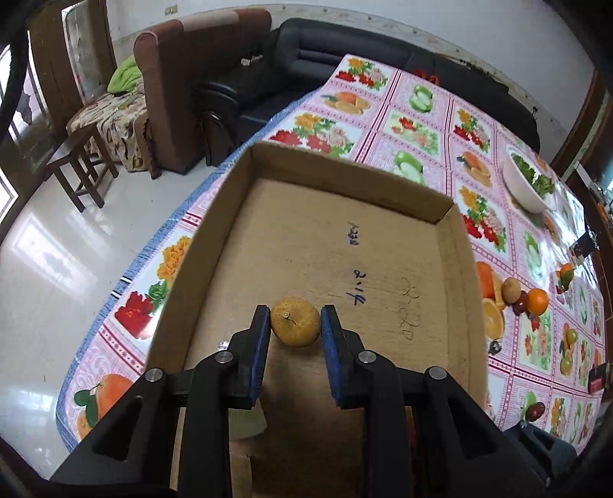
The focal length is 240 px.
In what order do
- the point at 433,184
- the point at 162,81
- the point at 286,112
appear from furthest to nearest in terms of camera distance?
the point at 162,81 > the point at 286,112 > the point at 433,184

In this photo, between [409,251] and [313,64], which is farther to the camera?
[313,64]

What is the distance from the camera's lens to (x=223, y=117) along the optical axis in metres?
1.023

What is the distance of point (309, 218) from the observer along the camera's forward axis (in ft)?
0.641

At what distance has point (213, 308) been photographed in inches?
5.84

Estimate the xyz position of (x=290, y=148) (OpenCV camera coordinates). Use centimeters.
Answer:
(-0.3, -8.7, 18.7)

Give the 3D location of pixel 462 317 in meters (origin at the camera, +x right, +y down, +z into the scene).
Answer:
(0.134, 0.053, 0.150)

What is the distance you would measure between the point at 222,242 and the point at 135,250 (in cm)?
115.9

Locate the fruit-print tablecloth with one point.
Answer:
(422, 126)

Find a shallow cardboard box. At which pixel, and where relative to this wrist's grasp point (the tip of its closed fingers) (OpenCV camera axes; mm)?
(345, 249), offset (40, -36, 53)

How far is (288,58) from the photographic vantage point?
3.489 ft

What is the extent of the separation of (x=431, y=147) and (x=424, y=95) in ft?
0.510

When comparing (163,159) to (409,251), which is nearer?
(409,251)

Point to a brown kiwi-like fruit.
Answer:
(512, 290)

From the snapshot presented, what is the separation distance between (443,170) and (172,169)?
1440mm

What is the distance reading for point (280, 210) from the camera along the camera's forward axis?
197 millimetres

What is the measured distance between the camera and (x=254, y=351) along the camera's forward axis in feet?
0.283

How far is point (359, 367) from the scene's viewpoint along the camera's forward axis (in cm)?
7.4

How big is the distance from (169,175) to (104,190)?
1.787ft

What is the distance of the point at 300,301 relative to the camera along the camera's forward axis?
0.118 metres

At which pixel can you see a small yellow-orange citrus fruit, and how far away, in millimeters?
(296, 322), 112 millimeters
